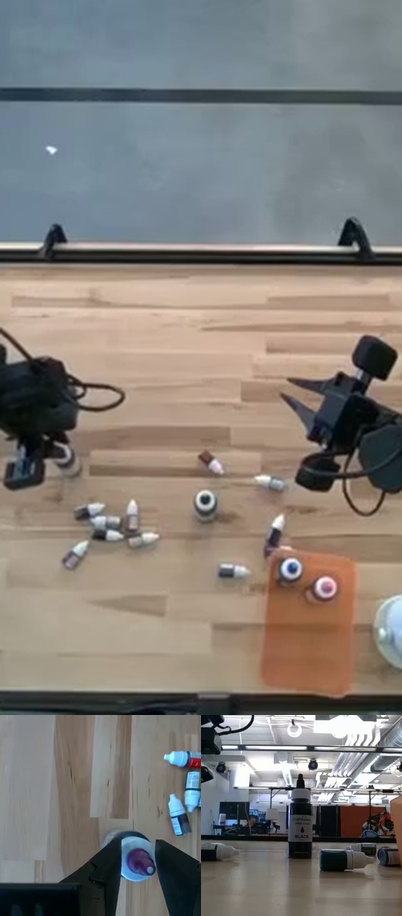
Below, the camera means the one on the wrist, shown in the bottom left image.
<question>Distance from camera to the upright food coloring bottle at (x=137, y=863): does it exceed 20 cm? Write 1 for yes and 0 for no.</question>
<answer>0</answer>
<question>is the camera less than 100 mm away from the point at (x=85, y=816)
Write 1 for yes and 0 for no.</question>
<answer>0</answer>
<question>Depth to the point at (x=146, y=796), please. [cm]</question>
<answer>20.7 cm.</answer>
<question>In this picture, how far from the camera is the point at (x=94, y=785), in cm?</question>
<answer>20.5 cm.</answer>
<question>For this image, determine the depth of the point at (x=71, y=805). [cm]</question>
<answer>20.2 cm.</answer>
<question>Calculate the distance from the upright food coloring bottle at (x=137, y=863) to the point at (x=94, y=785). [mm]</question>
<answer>123 mm.</answer>
